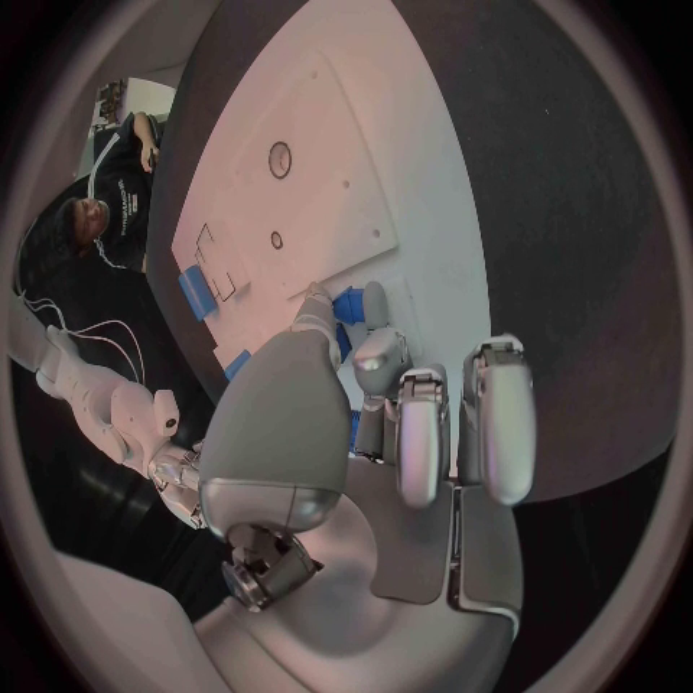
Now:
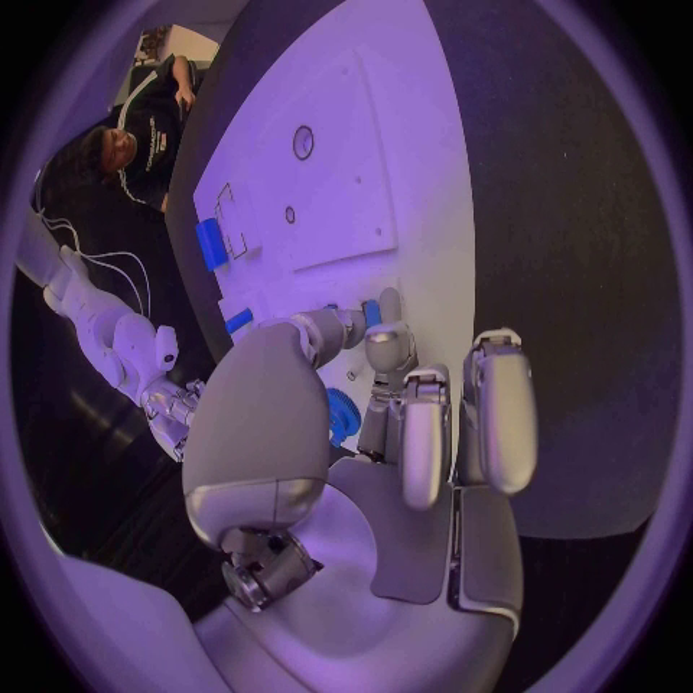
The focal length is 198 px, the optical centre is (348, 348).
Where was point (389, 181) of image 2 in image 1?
[378, 177]
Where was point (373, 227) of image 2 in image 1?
[369, 230]
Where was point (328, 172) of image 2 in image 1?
[311, 184]
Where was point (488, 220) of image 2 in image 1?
[486, 193]
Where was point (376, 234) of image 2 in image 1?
[373, 237]
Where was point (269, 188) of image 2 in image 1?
[249, 218]
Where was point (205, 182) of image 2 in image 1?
[182, 230]
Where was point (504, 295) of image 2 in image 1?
[513, 266]
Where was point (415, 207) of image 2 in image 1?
[410, 198]
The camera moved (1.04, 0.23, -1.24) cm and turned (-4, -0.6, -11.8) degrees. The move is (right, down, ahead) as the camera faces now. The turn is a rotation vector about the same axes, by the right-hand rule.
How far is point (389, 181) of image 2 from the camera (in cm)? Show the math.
In image 1: (378, 177)
Lens distortion: too large to triangulate
Estimated depth: about 10.9 cm
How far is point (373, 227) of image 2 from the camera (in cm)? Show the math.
In image 1: (369, 230)
Lens distortion: too large to triangulate
Estimated depth: about 12.3 cm
